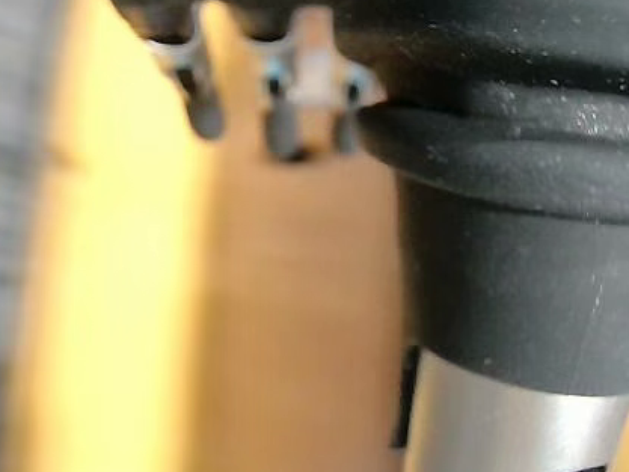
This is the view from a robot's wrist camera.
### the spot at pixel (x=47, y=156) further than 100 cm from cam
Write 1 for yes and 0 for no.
0

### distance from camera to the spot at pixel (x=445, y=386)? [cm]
The camera is 12.6 cm from the spot at pixel (x=445, y=386).

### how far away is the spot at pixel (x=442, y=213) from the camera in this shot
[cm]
The depth is 10.8 cm.

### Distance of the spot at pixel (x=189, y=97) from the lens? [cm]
Roughly 15.4 cm from the viewpoint.

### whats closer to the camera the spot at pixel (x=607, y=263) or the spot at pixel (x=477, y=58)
The spot at pixel (x=477, y=58).

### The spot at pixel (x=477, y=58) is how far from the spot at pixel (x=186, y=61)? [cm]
roughly 9.7 cm

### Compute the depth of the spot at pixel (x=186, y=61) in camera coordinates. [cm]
Looks like 13.4 cm.

